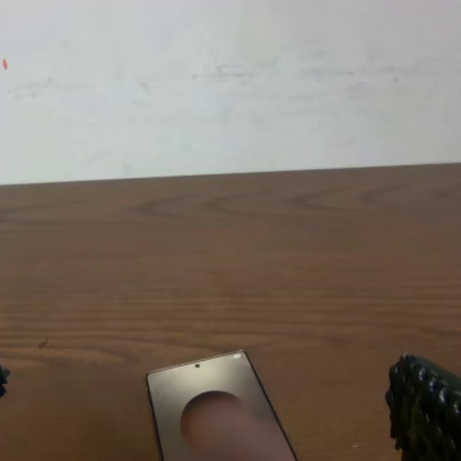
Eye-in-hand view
Q1. What's the distance from the claw tips to the phone?
A1. 0.20 metres in a straight line.

